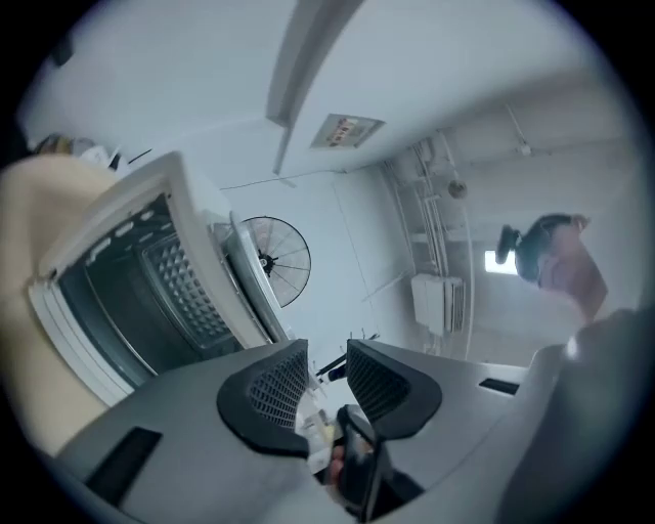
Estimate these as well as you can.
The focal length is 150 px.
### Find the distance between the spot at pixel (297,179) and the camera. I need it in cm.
161.5 cm

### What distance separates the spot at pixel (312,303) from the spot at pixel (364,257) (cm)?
91.5 cm

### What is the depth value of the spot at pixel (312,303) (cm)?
177.6 cm

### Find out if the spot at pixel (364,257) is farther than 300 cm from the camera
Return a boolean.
false

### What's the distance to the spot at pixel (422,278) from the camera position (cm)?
210.1 cm

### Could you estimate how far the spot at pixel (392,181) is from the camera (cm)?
208.4 cm

